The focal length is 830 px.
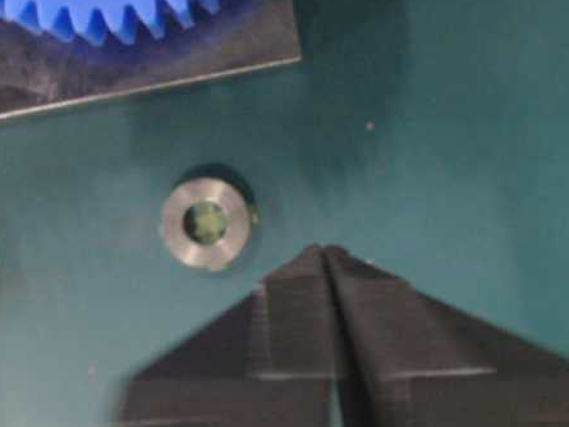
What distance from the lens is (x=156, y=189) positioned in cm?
22.2

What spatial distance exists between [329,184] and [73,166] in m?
0.07

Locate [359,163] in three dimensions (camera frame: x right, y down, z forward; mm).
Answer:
(20, -14, 225)

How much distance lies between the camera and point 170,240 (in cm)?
22.2

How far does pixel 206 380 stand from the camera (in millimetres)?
90

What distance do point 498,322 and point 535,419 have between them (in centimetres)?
15.1

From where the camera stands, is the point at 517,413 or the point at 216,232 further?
the point at 216,232

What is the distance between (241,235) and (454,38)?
0.254 ft

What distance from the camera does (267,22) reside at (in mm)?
209

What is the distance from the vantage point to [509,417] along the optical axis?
8.3cm

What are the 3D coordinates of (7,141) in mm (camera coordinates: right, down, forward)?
(-73, -19, 220)

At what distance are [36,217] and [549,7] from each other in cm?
14.8

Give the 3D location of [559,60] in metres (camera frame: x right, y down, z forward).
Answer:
(0.074, -0.041, 0.226)

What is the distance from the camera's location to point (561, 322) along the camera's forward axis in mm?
230

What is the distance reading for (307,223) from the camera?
0.739 ft

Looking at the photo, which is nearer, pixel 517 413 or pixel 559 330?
pixel 517 413

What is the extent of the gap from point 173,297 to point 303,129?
5.7 cm

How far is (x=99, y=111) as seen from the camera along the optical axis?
0.722ft

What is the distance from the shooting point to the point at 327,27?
0.22 meters

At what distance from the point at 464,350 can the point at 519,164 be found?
0.449 ft

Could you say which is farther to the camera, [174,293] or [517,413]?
[174,293]
